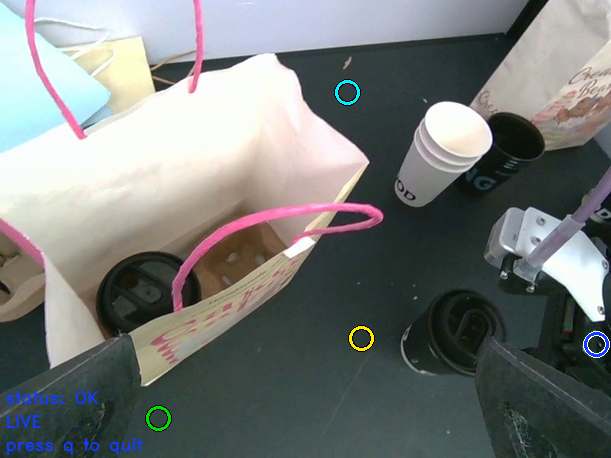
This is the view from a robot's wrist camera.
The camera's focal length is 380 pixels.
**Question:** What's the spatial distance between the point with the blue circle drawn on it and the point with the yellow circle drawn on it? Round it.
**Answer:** ~27 centimetres.

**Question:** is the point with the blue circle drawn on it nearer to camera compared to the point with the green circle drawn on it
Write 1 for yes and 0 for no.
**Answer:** 1

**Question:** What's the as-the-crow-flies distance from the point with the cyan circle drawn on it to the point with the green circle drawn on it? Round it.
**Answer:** ~57 centimetres.

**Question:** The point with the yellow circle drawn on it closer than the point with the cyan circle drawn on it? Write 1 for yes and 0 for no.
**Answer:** 1

